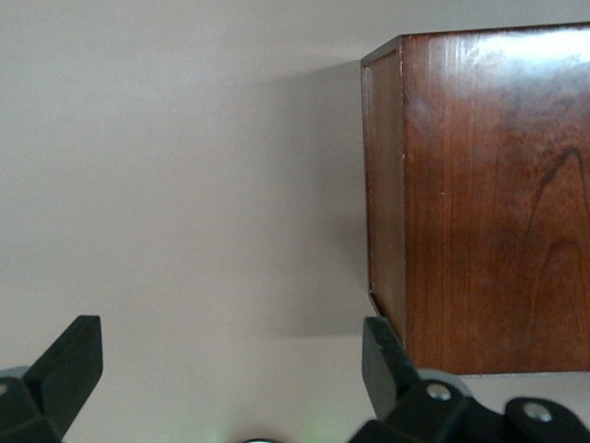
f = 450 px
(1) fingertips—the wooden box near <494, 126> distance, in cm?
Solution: about 36 centimeters
